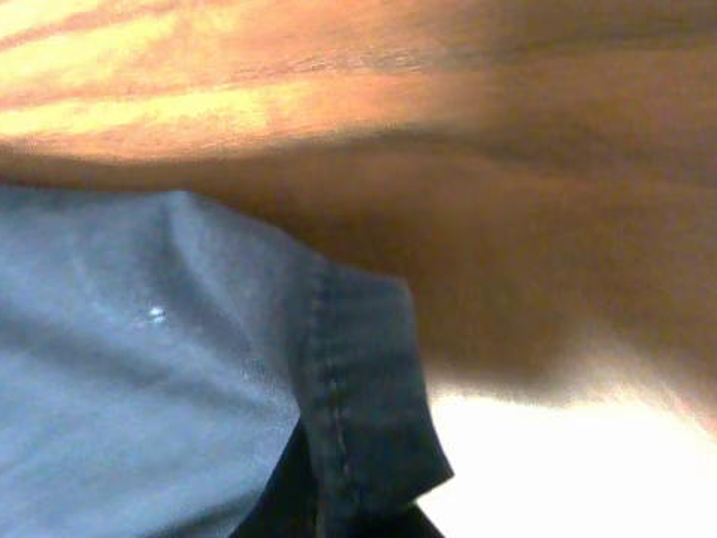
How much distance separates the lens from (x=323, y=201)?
10.8 centimetres

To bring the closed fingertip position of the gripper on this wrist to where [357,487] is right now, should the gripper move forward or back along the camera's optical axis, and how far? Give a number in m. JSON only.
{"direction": "back", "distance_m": 0.032}

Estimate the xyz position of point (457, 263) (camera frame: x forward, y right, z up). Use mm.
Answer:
(100, 20, 1)

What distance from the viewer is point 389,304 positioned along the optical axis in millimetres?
106

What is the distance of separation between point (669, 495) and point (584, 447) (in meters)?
0.016

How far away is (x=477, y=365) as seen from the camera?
0.337 feet

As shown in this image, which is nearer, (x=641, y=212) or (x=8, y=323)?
(x=641, y=212)

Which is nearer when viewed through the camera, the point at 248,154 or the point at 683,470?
the point at 683,470

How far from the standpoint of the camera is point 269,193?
113mm

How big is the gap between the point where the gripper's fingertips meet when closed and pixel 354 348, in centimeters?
2.1

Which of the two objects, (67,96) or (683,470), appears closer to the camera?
(683,470)

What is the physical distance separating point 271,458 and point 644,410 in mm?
86

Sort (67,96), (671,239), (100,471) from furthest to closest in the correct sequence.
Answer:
(100,471)
(67,96)
(671,239)

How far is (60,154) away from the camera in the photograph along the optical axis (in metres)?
0.137

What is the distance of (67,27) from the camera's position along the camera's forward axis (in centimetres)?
12.6

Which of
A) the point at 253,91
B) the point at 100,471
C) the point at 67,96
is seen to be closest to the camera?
the point at 253,91

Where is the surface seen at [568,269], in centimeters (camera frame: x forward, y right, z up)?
(9.3, 3.9, 0.0)

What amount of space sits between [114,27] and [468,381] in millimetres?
123

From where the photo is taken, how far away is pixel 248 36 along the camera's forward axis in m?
0.107

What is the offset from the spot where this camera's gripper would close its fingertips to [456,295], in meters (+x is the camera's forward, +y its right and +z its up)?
(0.007, 0.026, 0.029)

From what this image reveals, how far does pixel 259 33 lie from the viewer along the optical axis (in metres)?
0.106

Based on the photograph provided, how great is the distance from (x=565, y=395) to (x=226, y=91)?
99mm

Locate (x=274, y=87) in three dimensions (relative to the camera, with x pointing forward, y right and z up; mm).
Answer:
(107, -19, 41)

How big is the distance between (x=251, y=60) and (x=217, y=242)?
4.3 cm

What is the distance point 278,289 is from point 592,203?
6.7 cm

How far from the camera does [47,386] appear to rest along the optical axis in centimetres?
15.4

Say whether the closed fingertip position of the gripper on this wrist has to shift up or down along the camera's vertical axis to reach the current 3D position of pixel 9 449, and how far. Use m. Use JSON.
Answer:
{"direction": "down", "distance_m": 0.031}
